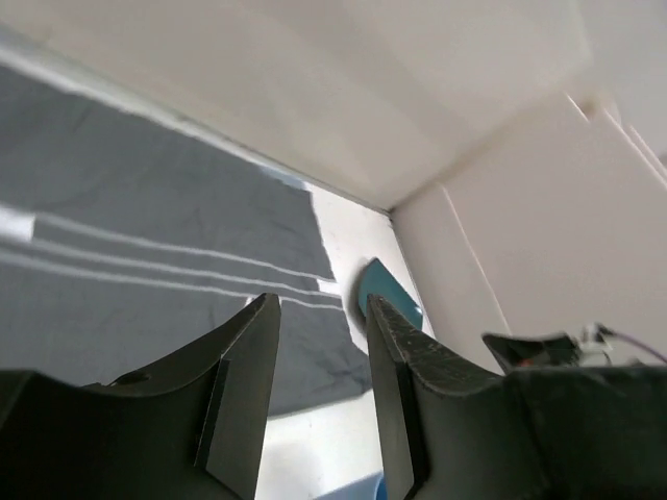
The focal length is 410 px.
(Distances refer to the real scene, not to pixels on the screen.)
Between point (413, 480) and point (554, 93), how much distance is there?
99.0 cm

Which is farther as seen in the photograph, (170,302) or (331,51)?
(331,51)

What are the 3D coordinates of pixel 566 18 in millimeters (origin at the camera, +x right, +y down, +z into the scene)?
(394, -407, 691)

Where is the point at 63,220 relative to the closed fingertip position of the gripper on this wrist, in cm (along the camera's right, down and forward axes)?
(-26.7, -5.2, 25.4)

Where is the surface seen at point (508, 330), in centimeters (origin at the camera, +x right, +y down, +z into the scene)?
(36.5, 15.9, 86.3)

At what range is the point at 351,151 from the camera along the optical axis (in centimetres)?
84.4

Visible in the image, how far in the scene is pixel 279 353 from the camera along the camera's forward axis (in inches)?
21.41

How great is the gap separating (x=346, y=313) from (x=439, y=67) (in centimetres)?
45.9

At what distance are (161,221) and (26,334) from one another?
197 mm

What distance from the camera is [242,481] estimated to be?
0.092m

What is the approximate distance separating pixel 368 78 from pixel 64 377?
0.604m

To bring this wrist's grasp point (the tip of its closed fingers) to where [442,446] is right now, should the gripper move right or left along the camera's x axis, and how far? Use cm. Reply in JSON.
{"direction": "right", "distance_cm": 2.0}

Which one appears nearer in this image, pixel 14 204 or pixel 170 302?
pixel 14 204

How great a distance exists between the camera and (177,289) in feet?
1.541

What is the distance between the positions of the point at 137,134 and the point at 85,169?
0.322 ft

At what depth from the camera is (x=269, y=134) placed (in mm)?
742

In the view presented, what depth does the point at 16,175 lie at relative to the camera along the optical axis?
1.271 ft

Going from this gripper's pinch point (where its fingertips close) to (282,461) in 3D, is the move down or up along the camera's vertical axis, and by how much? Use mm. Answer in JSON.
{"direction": "down", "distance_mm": 225}

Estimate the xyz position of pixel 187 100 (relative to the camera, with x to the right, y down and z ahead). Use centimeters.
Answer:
(-23.2, -24.2, 63.0)

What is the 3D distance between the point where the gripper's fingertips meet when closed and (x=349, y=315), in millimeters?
569

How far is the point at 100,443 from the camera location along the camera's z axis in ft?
0.145

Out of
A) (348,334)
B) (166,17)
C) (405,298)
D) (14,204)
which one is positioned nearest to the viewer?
(14,204)

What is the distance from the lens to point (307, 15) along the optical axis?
22.03 inches

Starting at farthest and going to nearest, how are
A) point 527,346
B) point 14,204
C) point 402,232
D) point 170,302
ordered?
point 402,232
point 527,346
point 170,302
point 14,204

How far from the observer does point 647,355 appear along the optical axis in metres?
0.701

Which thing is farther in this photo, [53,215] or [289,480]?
[289,480]

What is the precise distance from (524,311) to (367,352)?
379 mm
